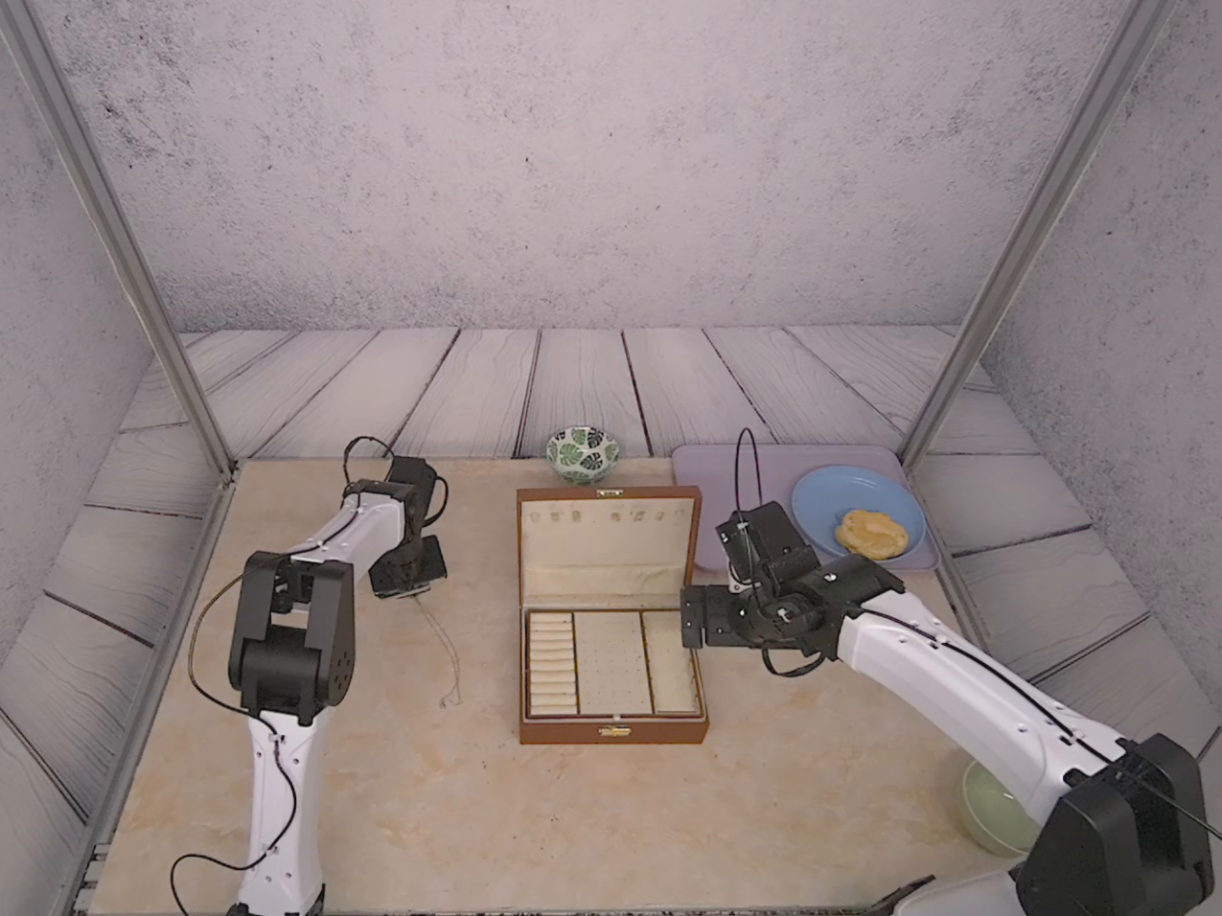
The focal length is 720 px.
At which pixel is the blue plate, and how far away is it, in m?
(819, 504), 1.131 m
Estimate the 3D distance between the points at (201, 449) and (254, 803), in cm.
74.5
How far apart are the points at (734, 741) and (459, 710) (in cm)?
35.3
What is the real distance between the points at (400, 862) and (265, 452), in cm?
73.5
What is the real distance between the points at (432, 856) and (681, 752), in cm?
32.5
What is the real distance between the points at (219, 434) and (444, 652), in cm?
56.4
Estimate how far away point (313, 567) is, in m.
0.640
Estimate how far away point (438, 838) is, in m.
0.841
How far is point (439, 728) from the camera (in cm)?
92.9
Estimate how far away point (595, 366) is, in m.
1.128
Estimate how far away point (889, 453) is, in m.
1.234
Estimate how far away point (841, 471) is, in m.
1.189
